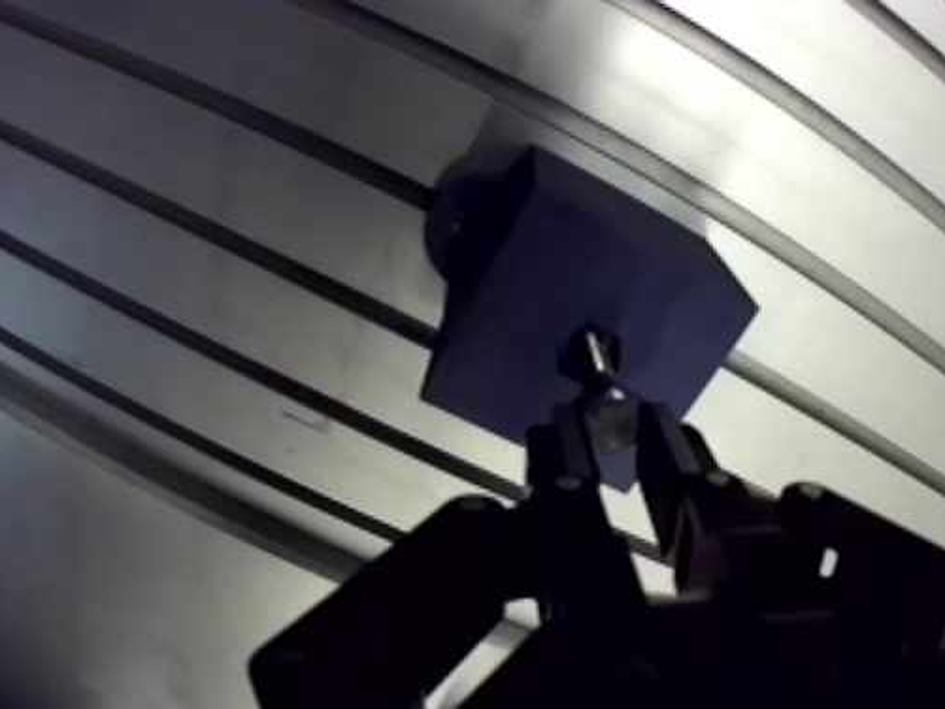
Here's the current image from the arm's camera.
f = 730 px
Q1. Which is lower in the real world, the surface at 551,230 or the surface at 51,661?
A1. The surface at 51,661.

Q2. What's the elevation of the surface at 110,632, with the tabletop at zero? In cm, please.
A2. Roughly 1.6 cm.

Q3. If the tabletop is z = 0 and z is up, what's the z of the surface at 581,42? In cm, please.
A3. Roughly 0.0 cm.

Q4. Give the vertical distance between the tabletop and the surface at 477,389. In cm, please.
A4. Roughly 7.1 cm.

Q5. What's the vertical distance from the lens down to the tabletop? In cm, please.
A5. Roughly 25.9 cm.

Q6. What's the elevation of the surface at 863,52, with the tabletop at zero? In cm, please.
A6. Roughly 0.0 cm.

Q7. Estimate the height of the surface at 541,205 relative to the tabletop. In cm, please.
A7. Roughly 7.0 cm.

